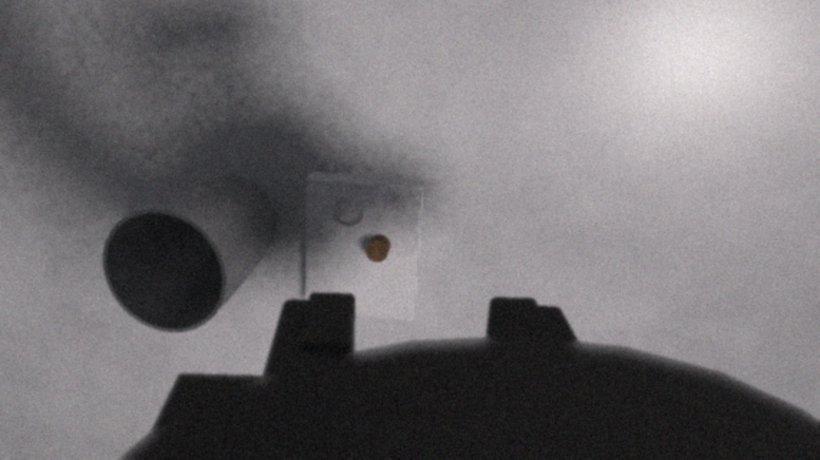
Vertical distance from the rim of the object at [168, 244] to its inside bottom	0.063 meters
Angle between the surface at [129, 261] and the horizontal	90°
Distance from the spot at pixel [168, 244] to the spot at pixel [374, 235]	0.093 meters
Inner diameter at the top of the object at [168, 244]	0.046 meters
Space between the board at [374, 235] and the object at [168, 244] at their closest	0.016 meters
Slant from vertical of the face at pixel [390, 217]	90°
